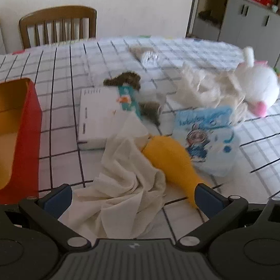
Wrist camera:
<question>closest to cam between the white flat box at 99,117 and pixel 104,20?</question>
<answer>The white flat box at 99,117.</answer>
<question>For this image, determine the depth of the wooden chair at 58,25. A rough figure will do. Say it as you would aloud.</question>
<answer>Eighty-eight centimetres.</answer>
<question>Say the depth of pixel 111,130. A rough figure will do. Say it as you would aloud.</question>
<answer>Twenty-three centimetres.</answer>
